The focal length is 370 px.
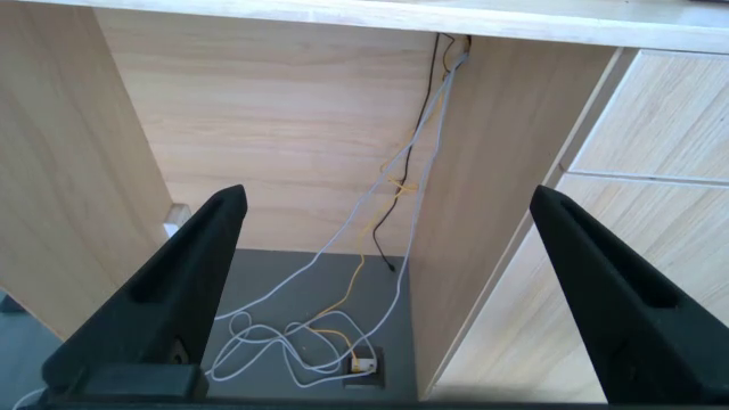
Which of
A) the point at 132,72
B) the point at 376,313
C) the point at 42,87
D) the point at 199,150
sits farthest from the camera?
the point at 376,313

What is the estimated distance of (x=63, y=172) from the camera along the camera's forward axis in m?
0.73

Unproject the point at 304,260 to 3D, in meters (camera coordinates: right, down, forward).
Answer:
(-0.204, 0.166, 1.309)

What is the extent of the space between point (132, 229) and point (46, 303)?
26.0cm

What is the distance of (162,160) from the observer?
1.06 meters

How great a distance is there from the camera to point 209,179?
1.11 meters

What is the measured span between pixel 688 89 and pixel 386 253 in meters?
1.08

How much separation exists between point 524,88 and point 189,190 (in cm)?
98.2

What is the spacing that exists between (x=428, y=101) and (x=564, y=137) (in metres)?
0.52

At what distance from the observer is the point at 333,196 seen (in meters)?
1.15

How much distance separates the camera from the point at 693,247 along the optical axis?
1.360 feet

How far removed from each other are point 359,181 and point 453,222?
1.226 feet

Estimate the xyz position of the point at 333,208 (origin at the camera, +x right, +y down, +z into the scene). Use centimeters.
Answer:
(-9.6, -0.9, 118.7)

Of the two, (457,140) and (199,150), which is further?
(199,150)

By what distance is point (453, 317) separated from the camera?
2.561 feet

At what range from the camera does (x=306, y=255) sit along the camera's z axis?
1.32m

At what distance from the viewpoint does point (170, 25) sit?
80.4 cm

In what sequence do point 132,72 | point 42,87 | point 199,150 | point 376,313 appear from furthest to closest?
1. point 376,313
2. point 199,150
3. point 132,72
4. point 42,87

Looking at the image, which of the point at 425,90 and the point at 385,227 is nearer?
the point at 425,90

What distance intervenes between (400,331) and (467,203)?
59.4cm

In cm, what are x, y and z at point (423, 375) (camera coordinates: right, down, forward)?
(15.8, 43.6, 101.6)

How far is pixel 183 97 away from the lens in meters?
0.92

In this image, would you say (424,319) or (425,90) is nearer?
(425,90)
